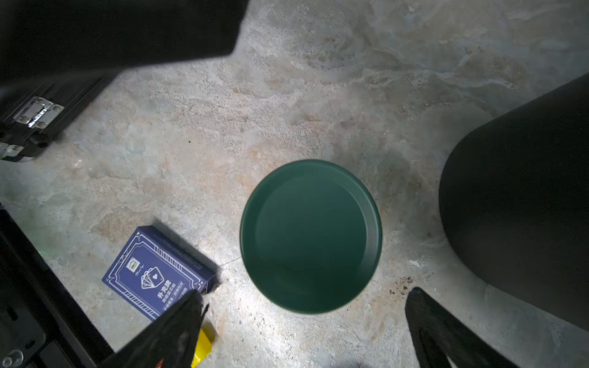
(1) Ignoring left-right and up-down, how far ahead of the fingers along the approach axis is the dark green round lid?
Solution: Along the tool axis, the dark green round lid sits beyond the tool tip by 42 millimetres.
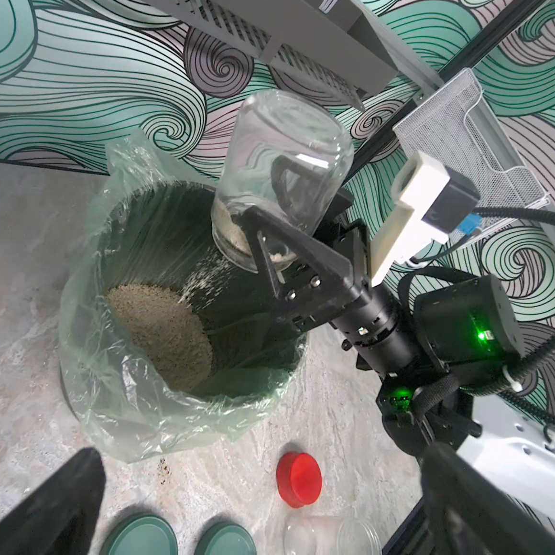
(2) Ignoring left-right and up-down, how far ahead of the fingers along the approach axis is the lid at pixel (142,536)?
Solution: Along the tool axis, the lid at pixel (142,536) sits beyond the tool tip by 136 millimetres.
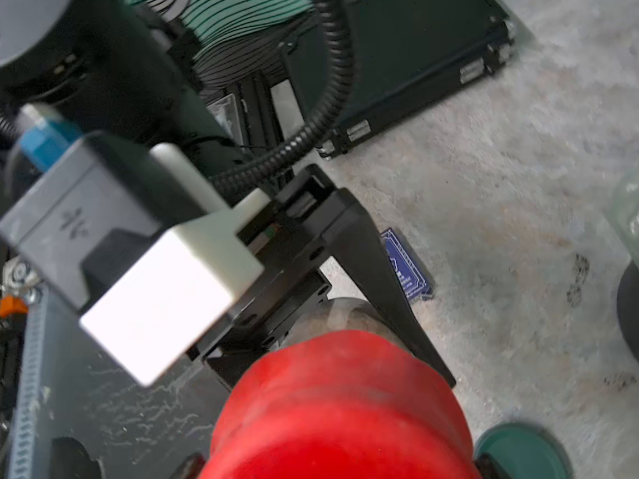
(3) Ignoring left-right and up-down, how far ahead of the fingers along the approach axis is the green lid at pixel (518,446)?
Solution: Along the tool axis, the green lid at pixel (518,446) sits beyond the tool tip by 185 millimetres.
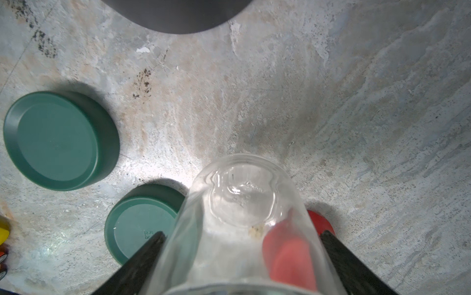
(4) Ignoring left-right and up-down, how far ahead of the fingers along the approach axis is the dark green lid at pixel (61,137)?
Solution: Along the tool axis, the dark green lid at pixel (61,137) sits beyond the tool tip by 64 millimetres.
